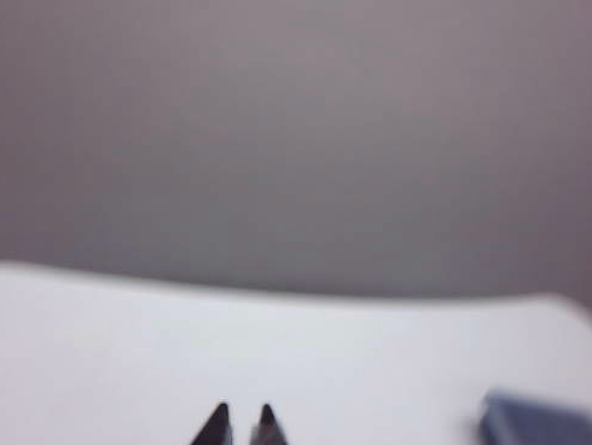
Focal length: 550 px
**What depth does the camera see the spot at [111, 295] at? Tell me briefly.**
The spot at [111, 295] appears at a camera distance of 45.8 cm.

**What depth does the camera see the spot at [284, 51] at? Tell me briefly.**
The spot at [284, 51] appears at a camera distance of 75.0 cm.

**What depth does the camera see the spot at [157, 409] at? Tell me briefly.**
The spot at [157, 409] appears at a camera distance of 38.2 cm.

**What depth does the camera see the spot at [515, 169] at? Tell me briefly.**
The spot at [515, 169] appears at a camera distance of 99.5 cm.

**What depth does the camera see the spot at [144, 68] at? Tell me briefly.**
The spot at [144, 68] appears at a camera distance of 71.2 cm.

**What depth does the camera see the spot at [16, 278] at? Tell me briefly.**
The spot at [16, 278] appears at a camera distance of 43.8 cm.

